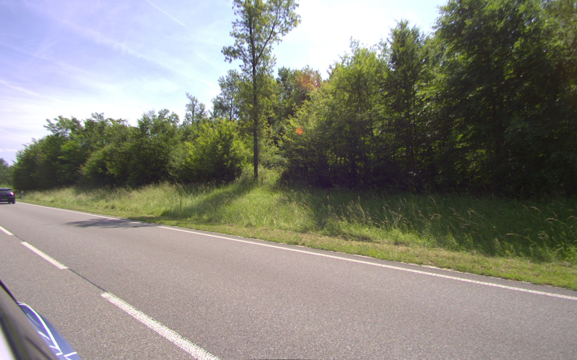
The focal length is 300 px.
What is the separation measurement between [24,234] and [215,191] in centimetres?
1079

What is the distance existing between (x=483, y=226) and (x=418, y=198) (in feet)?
11.5

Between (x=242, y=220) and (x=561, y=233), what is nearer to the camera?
(x=561, y=233)

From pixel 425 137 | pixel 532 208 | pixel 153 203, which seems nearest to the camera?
pixel 532 208

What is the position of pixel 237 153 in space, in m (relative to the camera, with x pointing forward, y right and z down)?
(20.73, -3.21, -1.72)

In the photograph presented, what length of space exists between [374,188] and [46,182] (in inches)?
2308

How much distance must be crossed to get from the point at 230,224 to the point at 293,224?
2668 millimetres

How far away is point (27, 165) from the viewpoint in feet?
215

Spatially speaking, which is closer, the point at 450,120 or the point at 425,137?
the point at 450,120

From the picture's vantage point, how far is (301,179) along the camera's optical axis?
57.8 ft

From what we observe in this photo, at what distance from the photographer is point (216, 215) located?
13.2 m

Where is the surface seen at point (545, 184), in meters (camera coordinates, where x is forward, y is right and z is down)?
(10.25, 8.93, 0.19)

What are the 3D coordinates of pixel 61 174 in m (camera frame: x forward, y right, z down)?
(47.17, -34.95, -0.66)

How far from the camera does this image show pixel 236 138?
66.7ft

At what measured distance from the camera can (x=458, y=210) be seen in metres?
9.58

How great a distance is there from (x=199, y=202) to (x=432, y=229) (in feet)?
43.9

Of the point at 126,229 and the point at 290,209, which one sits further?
the point at 290,209

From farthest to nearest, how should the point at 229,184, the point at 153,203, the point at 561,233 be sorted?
the point at 229,184 > the point at 153,203 > the point at 561,233

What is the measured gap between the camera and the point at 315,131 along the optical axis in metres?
15.0

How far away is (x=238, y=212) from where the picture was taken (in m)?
13.7

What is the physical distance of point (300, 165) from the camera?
1919 centimetres

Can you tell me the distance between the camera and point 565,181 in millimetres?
9252

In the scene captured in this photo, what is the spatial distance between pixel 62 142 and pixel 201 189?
42.3 metres
